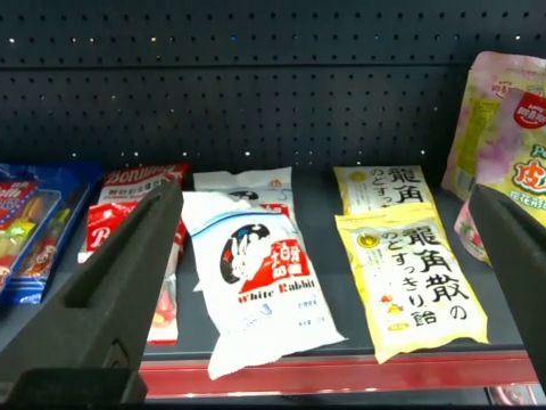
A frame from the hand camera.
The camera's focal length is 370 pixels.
distance from camera to the point at (286,297): 13 inches
lens-to-point at (446,289) distance: 13 inches
the point at (220,119) z-depth: 17 inches
depth of the point at (418,215): 16 inches
the point at (272,90) distance from lens: 16 inches
the point at (231,91) depth value: 16 inches
the point at (222,206) depth: 14 inches
estimated 3D distance, the point at (272,90) to the point at (231,91): 2 inches
